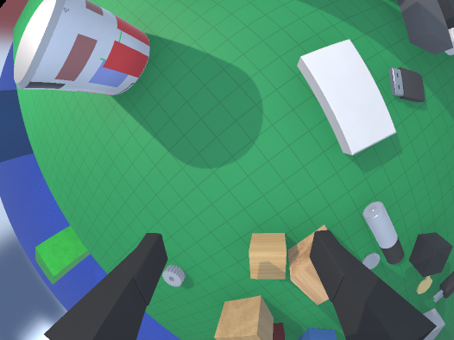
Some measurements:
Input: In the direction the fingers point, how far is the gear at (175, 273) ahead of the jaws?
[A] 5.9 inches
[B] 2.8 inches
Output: [B] 2.8 inches
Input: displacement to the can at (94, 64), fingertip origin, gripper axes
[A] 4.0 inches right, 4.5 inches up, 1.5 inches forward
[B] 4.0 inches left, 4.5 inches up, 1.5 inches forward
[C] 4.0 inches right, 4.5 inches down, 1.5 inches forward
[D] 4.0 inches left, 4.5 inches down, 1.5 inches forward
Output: [B] 4.0 inches left, 4.5 inches up, 1.5 inches forward
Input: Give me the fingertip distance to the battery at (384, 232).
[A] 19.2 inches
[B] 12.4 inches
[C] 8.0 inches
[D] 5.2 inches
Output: [D] 5.2 inches
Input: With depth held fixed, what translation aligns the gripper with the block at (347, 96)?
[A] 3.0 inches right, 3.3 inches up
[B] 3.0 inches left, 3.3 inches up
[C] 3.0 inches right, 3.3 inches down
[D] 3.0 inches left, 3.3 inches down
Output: [A] 3.0 inches right, 3.3 inches up
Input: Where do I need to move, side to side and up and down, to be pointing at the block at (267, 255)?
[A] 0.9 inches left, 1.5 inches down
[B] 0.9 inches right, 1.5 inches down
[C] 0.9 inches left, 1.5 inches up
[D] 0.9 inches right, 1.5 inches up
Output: [B] 0.9 inches right, 1.5 inches down
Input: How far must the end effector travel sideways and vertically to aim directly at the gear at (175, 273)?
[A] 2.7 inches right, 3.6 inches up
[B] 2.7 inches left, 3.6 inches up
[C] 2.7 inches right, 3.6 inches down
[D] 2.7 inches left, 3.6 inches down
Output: [D] 2.7 inches left, 3.6 inches down
